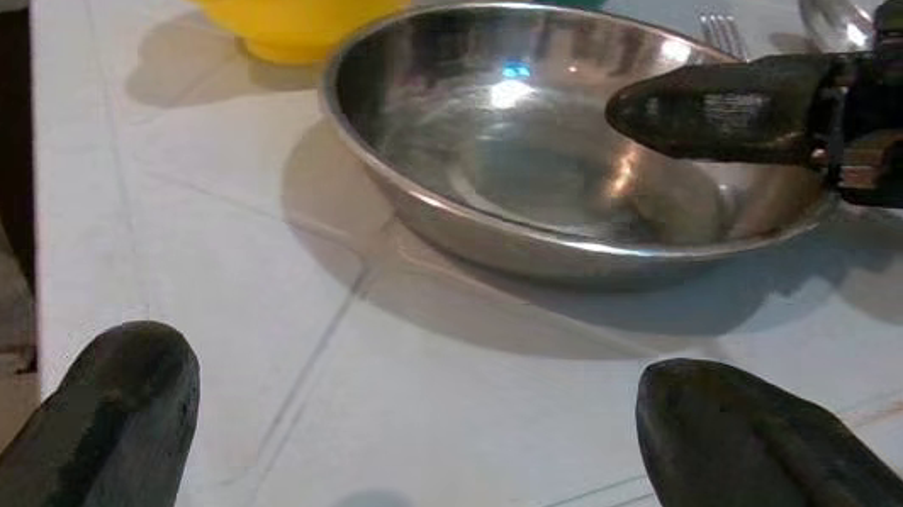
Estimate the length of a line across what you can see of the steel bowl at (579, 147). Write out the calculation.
Actual size ≈ 14.9 cm
Edges: (322, 101), (828, 193)
Size in the image = √((828 − 322)² + (193 − 101)²) = 514 px
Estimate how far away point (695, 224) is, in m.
0.222
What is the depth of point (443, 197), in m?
0.182
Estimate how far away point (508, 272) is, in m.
0.196
